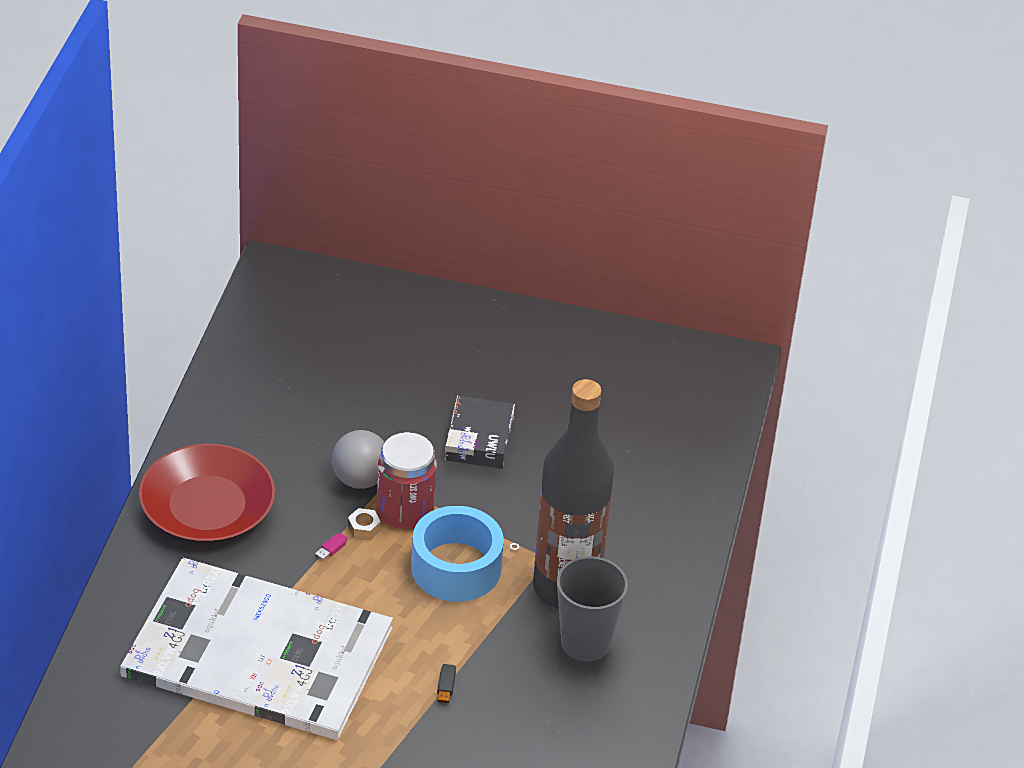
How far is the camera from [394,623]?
316.1cm

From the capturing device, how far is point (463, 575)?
3160 millimetres

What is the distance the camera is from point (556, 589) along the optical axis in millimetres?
3171

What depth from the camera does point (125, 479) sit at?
3957mm

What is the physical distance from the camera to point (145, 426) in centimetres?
439.4

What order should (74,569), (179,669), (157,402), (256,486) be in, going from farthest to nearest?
(157,402), (74,569), (256,486), (179,669)

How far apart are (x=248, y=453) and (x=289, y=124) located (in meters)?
0.424

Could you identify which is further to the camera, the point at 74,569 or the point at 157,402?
the point at 157,402

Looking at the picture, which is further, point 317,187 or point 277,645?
point 317,187

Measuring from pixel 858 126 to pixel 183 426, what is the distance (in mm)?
1997

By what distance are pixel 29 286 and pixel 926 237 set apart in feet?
6.353

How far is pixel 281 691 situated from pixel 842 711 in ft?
4.053

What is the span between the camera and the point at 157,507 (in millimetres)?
3250

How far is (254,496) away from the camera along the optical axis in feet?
10.744

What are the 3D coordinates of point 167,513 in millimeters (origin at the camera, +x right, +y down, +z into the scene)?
(-388, 146, 3251)

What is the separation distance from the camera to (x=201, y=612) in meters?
3.135

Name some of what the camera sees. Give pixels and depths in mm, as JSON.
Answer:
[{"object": "book", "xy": [258, 648], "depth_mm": 3102}, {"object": "cup", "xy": [589, 605], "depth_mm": 3154}]

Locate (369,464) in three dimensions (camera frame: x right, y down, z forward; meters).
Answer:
(-0.161, 0.091, 3.262)
